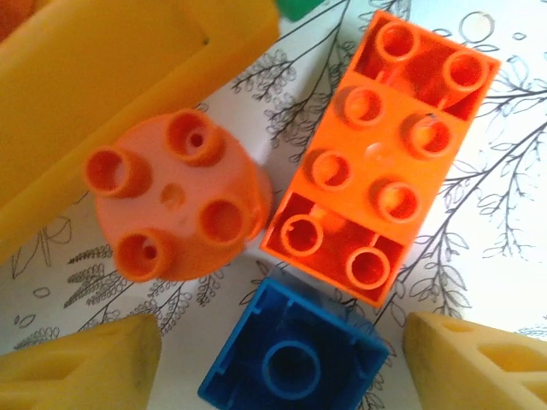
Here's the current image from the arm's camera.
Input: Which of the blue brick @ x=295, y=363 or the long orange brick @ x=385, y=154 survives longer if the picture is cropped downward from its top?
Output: The blue brick.
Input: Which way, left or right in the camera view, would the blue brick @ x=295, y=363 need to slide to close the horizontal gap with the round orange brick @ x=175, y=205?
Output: Left.
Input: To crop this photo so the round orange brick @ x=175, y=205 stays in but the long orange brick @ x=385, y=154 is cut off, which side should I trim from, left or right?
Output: Right.
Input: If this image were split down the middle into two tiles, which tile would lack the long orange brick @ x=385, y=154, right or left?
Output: Left.
